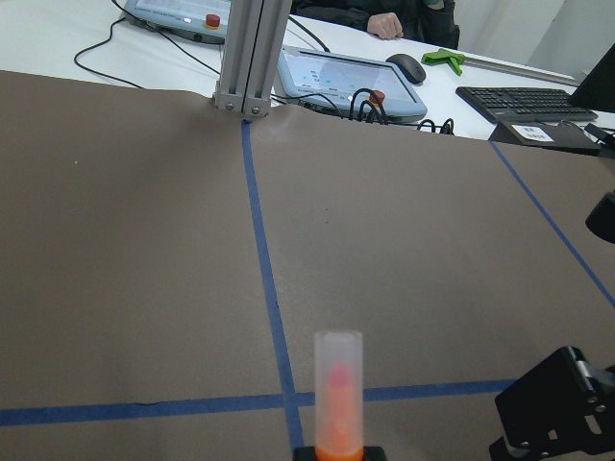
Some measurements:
Report the depth value at the surface at (x=418, y=210).
a. 1106 millimeters b. 523 millimeters
=> b
In this picture, how far from the camera is the surface at (x=464, y=376)?
a. 561 millimeters b. 375 millimeters
=> b
Estimate, in the real 3D scene, the distance from the surface at (x=16, y=122) to the surface at (x=333, y=104).
a. 1806 millimeters b. 521 millimeters c. 970 millimeters
=> b
